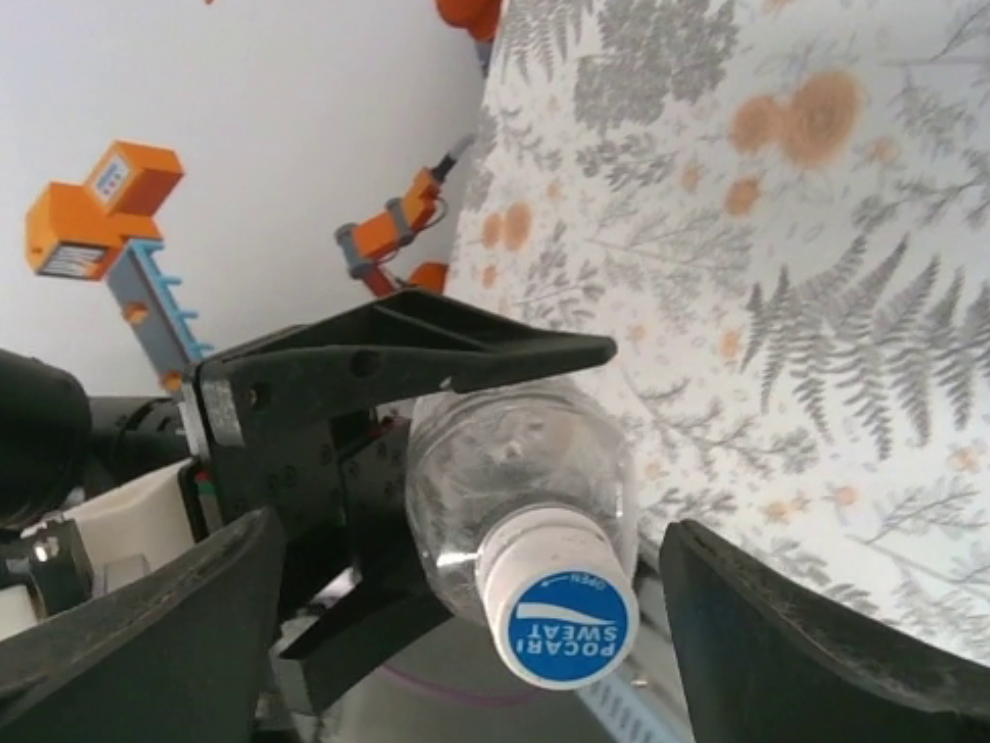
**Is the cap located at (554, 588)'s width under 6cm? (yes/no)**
yes

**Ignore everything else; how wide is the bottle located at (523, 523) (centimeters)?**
5.7cm

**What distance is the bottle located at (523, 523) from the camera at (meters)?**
0.174m

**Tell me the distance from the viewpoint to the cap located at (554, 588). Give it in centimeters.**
15.5cm

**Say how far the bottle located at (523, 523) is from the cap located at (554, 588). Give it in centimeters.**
2.2cm

